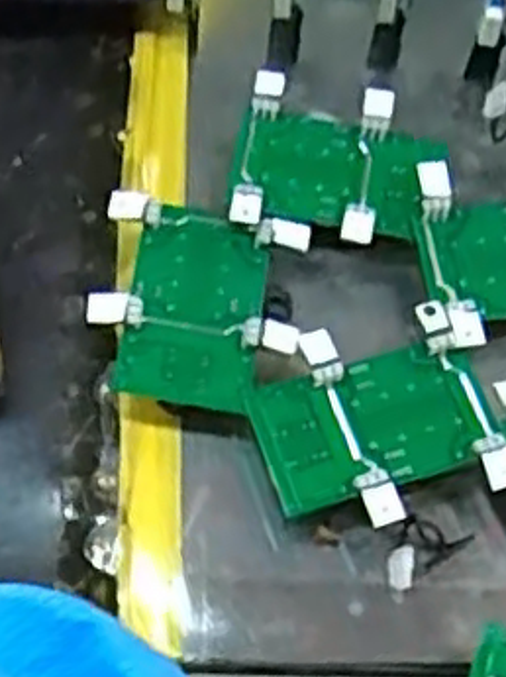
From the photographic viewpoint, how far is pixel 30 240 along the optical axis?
64.7 cm

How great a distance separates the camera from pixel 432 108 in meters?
0.72

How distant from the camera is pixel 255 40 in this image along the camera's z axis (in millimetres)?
709

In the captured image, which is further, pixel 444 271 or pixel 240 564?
pixel 444 271

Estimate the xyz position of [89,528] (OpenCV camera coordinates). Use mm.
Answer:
(-83, 96, 556)

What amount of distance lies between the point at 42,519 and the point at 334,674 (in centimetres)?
16.3

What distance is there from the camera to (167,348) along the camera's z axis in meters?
0.59

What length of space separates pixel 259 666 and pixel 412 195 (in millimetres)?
274

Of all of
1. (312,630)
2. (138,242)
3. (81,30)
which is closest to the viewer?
(312,630)

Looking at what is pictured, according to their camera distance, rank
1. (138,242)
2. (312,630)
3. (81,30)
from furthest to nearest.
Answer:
(81,30)
(138,242)
(312,630)

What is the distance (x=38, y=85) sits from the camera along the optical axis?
2.278 feet

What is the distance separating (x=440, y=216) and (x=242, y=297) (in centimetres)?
12.2

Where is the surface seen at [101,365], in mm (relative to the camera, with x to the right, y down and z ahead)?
(-83, 15, 605)

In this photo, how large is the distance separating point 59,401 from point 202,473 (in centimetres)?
8.6

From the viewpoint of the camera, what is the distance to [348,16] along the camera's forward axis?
71.0 centimetres

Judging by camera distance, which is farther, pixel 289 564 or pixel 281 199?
pixel 281 199

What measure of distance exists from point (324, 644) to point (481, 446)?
0.411 feet

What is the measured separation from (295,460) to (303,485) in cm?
1.4

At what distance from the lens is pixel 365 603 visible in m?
0.55

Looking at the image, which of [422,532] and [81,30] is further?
[81,30]

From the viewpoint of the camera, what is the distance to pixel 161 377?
577 mm

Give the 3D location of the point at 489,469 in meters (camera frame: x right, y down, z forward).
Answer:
(0.117, 0.066, 0.559)

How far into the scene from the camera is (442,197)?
0.64 m
